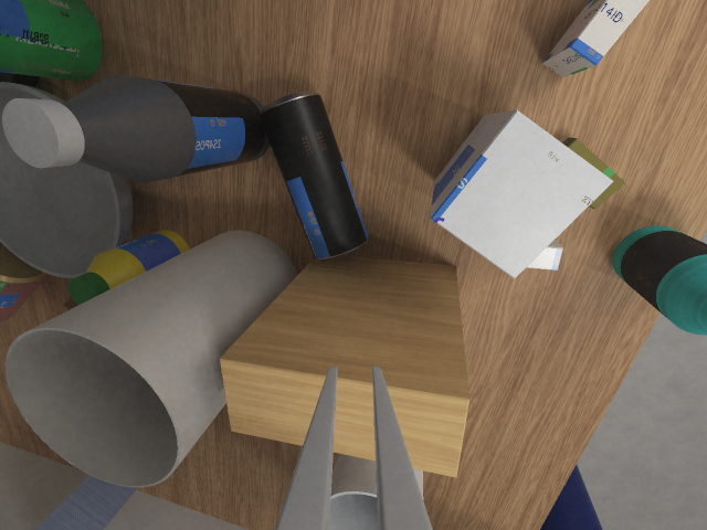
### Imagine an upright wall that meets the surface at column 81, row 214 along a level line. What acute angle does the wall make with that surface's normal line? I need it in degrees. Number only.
0

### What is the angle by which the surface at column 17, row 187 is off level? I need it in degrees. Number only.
42

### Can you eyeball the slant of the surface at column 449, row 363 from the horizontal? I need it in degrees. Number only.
90

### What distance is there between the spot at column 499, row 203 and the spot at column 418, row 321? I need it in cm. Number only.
9.8

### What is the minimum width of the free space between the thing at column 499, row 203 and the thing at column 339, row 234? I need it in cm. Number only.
6.7

